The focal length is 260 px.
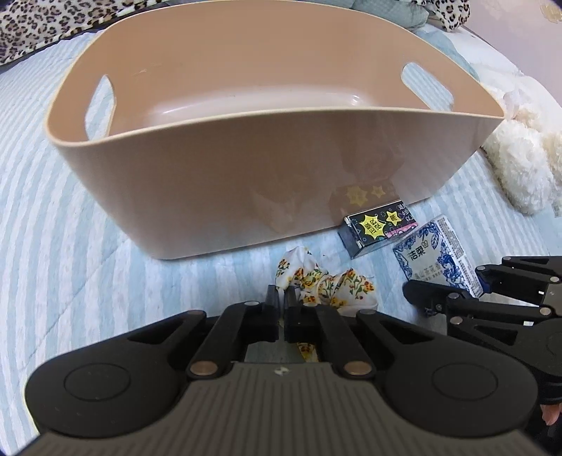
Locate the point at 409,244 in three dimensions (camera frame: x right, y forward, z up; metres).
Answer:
(0.089, 0.168, -0.011)

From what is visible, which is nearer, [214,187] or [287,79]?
[214,187]

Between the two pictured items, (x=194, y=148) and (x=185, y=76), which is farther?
(x=185, y=76)

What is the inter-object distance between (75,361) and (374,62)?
13.53 inches

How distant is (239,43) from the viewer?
0.673 ft

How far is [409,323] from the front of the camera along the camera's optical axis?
0.08m

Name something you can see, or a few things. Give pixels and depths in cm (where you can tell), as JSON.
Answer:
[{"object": "tan plastic basket", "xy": [245, 182], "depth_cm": 10.2}, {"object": "white fluffy plush", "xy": [519, 168]}, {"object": "yellow-flowered white cloth", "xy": [326, 284], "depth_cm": 13.7}]

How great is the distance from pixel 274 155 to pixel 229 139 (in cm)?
1.9

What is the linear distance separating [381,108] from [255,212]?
0.244 feet

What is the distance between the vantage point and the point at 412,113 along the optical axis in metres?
0.09

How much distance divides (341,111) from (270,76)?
0.702 ft

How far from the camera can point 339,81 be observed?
0.905 ft

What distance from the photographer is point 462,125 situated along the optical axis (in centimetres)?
10.9

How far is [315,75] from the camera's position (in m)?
0.26

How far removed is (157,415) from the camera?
40 millimetres

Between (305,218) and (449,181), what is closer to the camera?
(305,218)

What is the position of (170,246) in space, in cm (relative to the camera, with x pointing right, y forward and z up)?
(-6.2, 13.5, -1.0)

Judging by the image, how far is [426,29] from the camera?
493 mm
